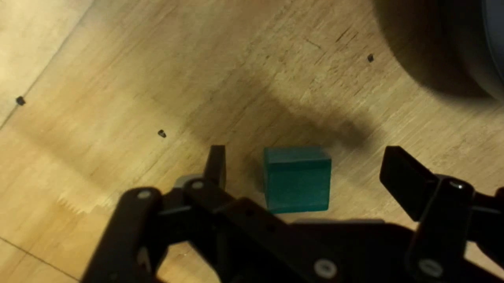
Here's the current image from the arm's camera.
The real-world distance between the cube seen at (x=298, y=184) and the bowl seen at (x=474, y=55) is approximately 11.3 cm.
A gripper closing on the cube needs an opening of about 4.0 cm.
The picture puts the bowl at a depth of 14.6 cm.
